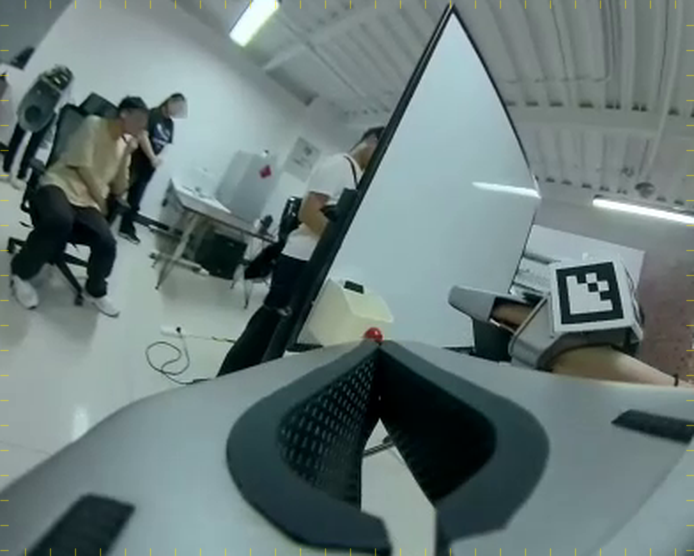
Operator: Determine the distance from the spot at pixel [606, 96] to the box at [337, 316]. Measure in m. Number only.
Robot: 2.752
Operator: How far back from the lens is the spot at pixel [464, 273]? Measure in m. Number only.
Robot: 0.882
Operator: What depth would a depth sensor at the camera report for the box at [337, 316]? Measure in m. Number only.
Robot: 0.477
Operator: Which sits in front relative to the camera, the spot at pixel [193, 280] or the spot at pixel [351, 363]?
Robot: spot at pixel [351, 363]
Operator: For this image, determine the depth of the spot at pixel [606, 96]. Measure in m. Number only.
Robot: 1.259
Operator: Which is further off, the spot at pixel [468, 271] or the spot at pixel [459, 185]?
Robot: spot at pixel [468, 271]
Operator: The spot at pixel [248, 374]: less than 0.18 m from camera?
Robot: yes
